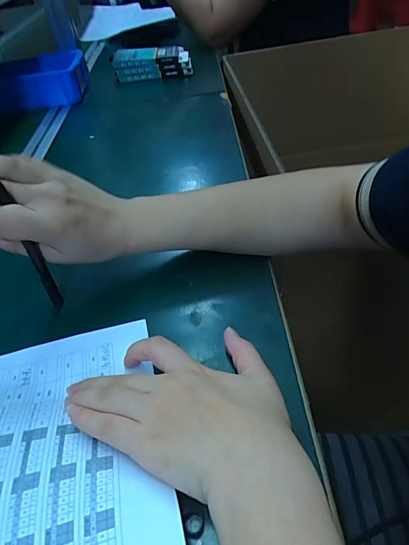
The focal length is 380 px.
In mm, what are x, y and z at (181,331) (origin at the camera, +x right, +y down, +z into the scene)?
(-19, 50, 326)

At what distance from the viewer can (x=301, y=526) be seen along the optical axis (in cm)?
17.5

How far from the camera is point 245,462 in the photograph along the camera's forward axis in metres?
0.197

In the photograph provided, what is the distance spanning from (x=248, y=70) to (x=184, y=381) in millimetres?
762

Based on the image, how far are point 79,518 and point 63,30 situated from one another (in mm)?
843

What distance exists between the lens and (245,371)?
10.71 inches

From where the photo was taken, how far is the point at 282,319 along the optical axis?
327 millimetres

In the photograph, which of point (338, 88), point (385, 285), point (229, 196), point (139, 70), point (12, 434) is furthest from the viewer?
point (338, 88)

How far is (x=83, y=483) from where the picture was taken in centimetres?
22.4

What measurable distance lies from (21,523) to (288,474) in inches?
5.73

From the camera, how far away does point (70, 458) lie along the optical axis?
0.783 ft

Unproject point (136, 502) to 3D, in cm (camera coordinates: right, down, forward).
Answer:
(-3.7, 12.5, 21.3)

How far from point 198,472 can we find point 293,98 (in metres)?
0.907

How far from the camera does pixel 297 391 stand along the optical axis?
278mm

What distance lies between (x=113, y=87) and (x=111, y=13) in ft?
2.146

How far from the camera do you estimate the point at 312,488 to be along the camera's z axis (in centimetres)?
19.0

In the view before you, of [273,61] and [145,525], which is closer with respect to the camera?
[145,525]

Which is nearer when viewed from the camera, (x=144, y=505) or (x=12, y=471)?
(x=144, y=505)

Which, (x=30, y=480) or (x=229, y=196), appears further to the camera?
(x=229, y=196)

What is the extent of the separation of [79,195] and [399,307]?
17.65 inches

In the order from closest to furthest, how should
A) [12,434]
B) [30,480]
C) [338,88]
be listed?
1. [30,480]
2. [12,434]
3. [338,88]

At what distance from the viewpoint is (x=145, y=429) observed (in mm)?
231

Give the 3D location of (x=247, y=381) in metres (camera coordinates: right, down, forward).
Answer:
(0.029, 0.073, 0.259)
